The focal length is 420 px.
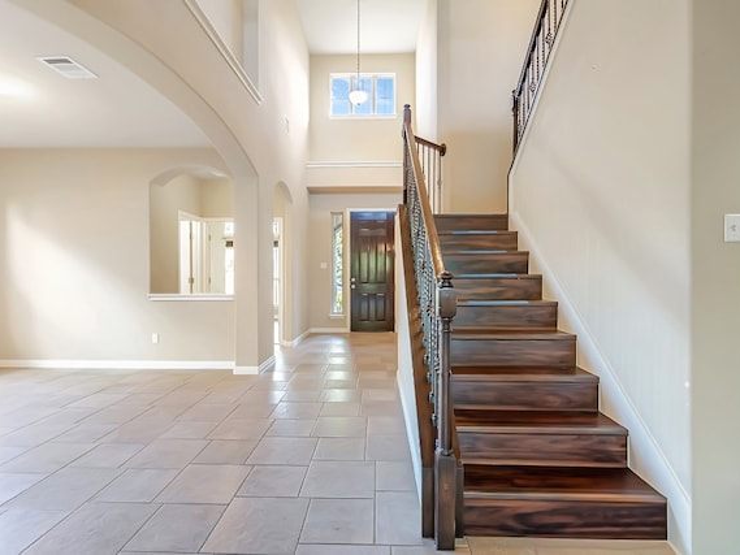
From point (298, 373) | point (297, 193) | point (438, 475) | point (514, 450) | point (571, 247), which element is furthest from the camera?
point (297, 193)

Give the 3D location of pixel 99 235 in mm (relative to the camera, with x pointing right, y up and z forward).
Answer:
(-3462, 532, 5410)

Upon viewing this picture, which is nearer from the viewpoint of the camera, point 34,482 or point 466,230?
point 34,482

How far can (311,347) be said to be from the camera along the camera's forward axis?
22.4ft

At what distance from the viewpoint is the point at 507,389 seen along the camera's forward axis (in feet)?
8.22

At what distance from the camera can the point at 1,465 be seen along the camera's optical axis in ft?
8.79

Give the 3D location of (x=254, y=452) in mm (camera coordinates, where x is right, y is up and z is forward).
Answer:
(-780, -1183, 2843)

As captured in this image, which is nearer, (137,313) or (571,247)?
(571,247)

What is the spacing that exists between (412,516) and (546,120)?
2930 mm

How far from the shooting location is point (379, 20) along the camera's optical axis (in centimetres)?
727

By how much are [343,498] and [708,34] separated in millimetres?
2717

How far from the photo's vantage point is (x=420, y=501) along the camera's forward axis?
6.97 ft

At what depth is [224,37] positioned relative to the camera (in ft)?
14.2

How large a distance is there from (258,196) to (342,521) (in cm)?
382

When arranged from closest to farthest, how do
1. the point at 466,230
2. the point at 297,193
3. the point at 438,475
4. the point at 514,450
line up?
1. the point at 438,475
2. the point at 514,450
3. the point at 466,230
4. the point at 297,193

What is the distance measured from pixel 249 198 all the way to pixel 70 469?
3.17 metres

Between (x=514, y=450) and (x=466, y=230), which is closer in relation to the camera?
(x=514, y=450)

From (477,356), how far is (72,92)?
4024mm

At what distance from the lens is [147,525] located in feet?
6.67

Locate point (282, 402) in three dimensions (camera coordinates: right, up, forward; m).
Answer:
(-0.81, -1.17, 3.94)

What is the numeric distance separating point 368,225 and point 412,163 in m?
5.27

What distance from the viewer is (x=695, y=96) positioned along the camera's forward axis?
1733 mm

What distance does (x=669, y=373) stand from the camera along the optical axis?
188 cm
